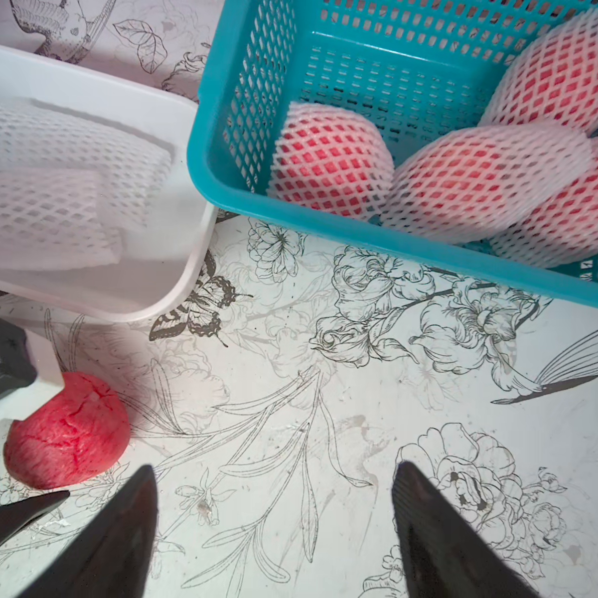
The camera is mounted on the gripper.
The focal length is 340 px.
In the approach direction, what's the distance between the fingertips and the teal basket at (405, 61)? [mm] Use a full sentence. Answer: Along the gripper's pointing direction, the teal basket at (405, 61) lies ahead of the fingertips by 331 millimeters.
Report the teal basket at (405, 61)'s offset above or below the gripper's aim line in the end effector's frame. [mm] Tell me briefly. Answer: Shift 131 millimeters up.
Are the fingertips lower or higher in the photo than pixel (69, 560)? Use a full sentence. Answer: The fingertips are higher in the photo.
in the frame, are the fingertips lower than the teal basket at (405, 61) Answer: Yes.
